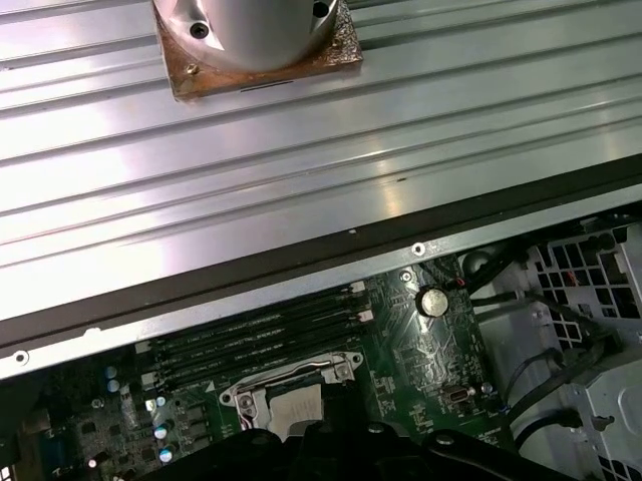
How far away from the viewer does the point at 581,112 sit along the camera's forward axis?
36.0 centimetres

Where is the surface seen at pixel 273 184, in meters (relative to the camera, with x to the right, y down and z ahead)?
(-0.037, -0.048, 0.321)

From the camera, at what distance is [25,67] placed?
31.1 cm

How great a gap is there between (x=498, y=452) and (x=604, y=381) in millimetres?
165

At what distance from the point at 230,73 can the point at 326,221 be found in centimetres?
14.2

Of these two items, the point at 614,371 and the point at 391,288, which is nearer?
the point at 614,371

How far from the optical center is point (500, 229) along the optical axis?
150 millimetres

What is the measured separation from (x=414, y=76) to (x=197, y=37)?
0.598ft

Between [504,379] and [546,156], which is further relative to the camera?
[546,156]

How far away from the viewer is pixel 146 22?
32.6 centimetres

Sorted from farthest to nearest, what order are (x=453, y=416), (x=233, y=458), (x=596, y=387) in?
1. (x=453, y=416)
2. (x=596, y=387)
3. (x=233, y=458)

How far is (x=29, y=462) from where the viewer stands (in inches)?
9.19

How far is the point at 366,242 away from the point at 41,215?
275 mm

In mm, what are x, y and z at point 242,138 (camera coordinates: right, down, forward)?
(-62, -86, 323)

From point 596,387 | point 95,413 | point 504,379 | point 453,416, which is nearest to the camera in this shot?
point 596,387

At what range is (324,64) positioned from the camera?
32.9cm

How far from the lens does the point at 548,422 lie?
0.986 ft

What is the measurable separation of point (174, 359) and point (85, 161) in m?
0.17

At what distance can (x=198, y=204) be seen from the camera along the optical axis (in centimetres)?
31.2

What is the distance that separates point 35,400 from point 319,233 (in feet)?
0.69

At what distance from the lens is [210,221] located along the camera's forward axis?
312 mm

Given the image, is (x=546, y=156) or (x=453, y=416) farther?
(x=546, y=156)

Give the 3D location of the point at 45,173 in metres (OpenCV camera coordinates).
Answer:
(-0.209, -0.054, 0.301)
